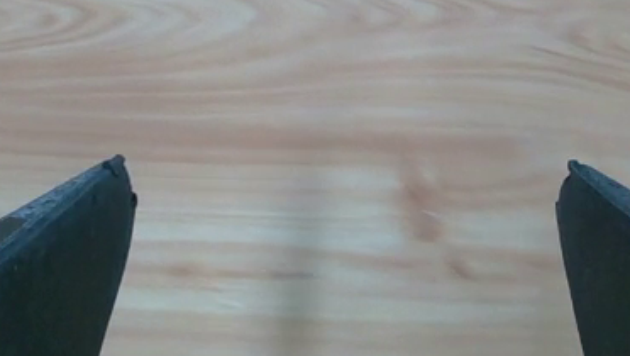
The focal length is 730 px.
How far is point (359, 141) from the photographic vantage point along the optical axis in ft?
1.076

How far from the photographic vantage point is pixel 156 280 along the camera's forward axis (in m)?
0.313

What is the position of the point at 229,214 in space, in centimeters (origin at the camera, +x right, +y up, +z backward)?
(-3.6, -1.5, -32.1)

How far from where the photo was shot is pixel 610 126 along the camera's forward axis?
12.72 inches

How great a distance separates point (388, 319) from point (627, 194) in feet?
0.620

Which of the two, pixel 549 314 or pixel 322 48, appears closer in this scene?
pixel 549 314

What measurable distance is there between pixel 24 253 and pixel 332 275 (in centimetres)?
21.5

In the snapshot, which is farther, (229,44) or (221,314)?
(229,44)

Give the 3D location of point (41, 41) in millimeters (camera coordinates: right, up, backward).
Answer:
(-132, 66, -356)

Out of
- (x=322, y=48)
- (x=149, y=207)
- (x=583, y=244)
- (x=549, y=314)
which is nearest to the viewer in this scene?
(x=583, y=244)

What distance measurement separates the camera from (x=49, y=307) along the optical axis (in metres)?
0.111

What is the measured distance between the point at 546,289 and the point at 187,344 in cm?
14.6

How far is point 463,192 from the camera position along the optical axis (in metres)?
0.317

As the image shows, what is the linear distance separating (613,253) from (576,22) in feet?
0.827

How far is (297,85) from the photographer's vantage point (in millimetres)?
340

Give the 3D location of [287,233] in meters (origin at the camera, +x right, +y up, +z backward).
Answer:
(-0.011, -0.023, -0.316)

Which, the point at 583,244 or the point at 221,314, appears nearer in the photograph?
the point at 583,244

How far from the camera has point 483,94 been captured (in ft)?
1.090

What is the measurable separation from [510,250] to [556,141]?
2.16 inches

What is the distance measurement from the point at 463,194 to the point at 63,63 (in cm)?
19.7

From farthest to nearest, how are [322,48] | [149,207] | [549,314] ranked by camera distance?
1. [322,48]
2. [149,207]
3. [549,314]

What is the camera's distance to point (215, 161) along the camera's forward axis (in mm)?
329

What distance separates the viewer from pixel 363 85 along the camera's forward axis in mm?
338
